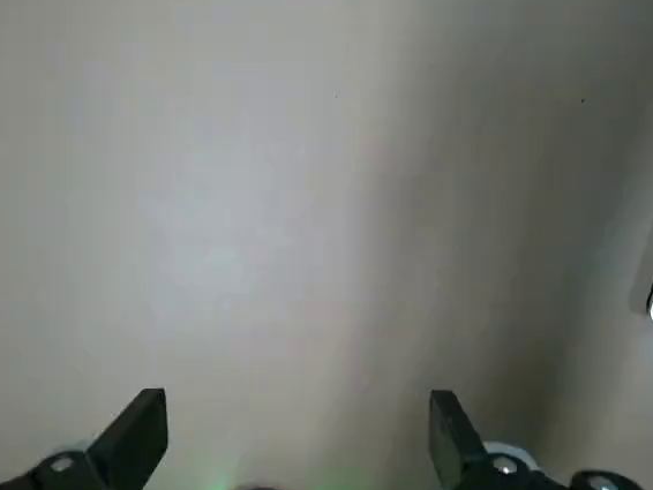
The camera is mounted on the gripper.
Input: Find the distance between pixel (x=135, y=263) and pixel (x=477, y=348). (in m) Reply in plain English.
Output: Close to 0.481 metres.
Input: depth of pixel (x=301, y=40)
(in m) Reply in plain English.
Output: Pixel (x=301, y=40) sits about 0.530 metres away.
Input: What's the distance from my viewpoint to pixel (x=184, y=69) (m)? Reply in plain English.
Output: 0.537 metres.
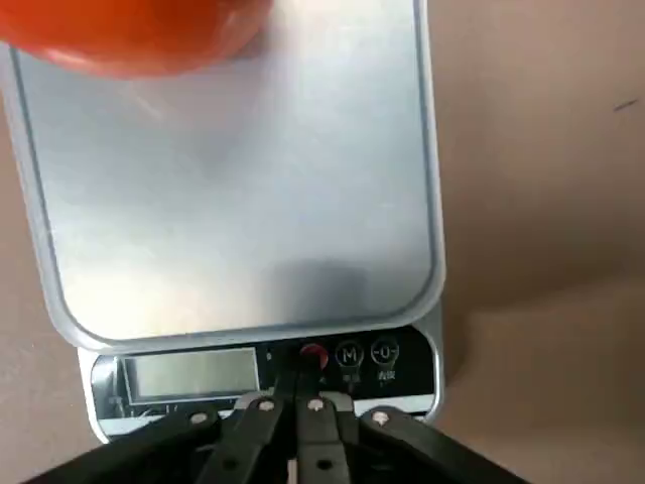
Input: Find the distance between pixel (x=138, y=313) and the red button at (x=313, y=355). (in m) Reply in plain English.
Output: Close to 0.066 metres.
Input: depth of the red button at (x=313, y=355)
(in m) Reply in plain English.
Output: The red button at (x=313, y=355) sits about 0.148 metres away.
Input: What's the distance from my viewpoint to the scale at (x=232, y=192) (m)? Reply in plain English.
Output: 0.136 metres.
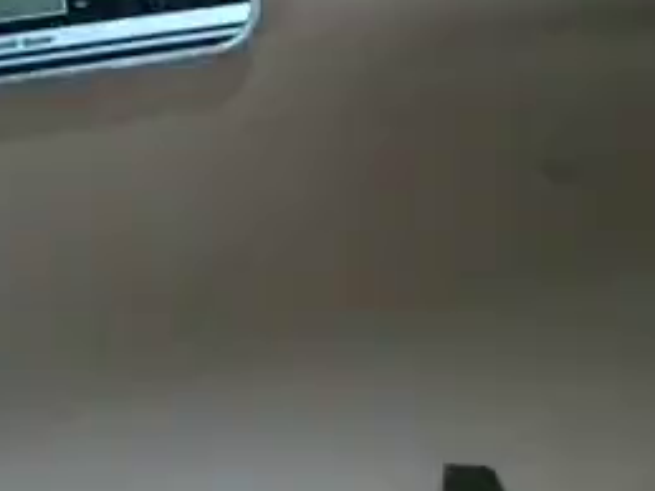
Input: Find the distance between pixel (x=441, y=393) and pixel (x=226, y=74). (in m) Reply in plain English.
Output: Close to 0.161 metres.
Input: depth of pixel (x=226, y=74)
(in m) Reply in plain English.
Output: Pixel (x=226, y=74) sits about 0.400 metres away.
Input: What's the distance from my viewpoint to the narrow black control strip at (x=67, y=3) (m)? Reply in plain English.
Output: 0.362 metres.
